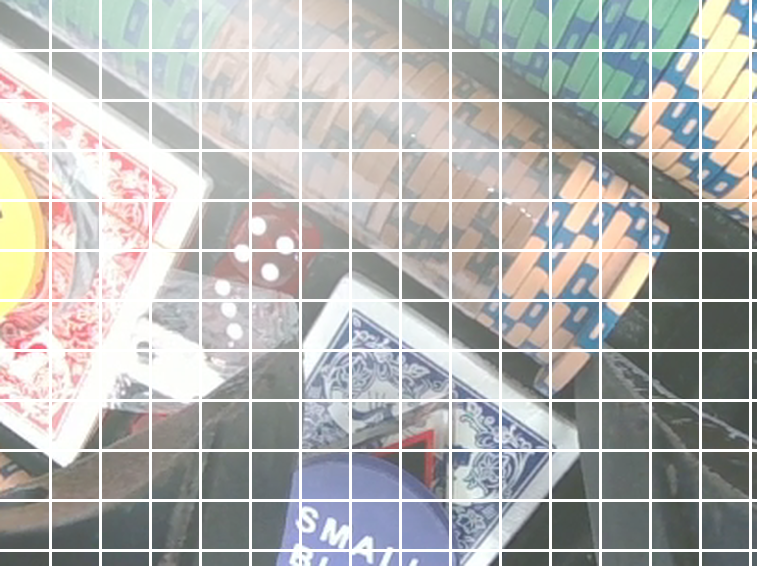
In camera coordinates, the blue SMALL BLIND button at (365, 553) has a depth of 160 mm.
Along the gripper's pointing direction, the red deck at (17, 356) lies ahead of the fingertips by 21 mm.
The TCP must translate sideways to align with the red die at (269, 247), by 37 mm left.
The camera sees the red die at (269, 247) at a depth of 164 mm.
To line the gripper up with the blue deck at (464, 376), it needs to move 6 mm right.
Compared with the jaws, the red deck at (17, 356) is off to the left.
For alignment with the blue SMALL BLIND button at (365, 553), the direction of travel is left.
